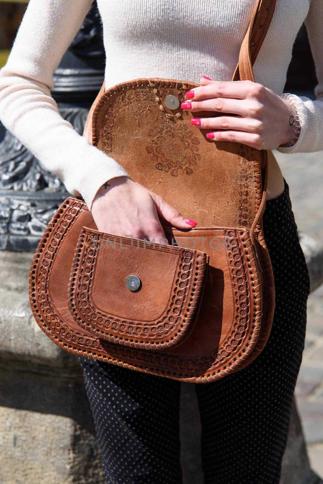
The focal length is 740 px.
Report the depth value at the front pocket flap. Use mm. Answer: roughly 816 mm
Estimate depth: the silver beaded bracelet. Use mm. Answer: roughly 827 mm
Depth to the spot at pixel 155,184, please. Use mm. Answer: roughly 850 mm
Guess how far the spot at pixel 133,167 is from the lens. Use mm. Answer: roughly 855 mm
